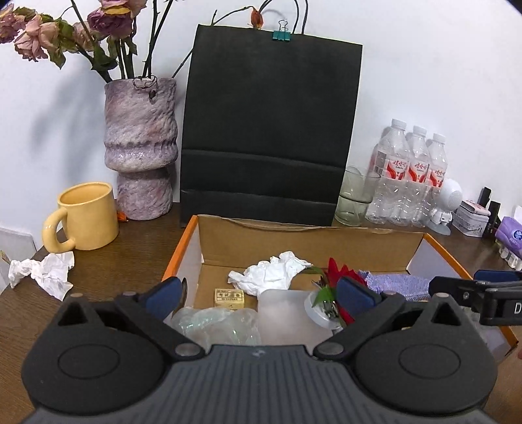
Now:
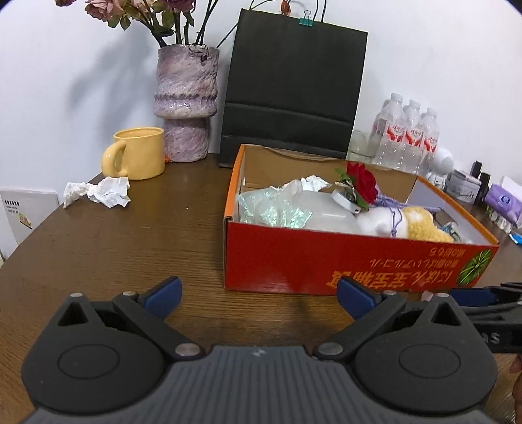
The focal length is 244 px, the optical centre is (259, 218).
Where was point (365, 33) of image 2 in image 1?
[360, 46]
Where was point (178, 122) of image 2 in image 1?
[131, 174]
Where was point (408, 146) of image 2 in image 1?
[411, 183]
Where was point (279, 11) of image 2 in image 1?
[248, 24]
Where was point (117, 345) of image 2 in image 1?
on the gripper
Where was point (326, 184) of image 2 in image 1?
[305, 266]
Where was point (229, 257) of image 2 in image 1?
out of view
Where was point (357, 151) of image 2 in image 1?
[351, 195]
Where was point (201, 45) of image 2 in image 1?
[149, 77]
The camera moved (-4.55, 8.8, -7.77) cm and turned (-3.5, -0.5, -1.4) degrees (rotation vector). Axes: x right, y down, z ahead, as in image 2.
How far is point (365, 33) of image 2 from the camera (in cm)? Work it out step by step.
Same point in image 1: (360, 46)
Lens distortion: too large to triangulate
Depth by eye ≈ 32.8 cm
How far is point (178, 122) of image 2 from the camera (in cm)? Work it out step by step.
Same point in image 1: (131, 174)
Lens distortion: too large to triangulate
Depth by eye ≈ 42.5 cm
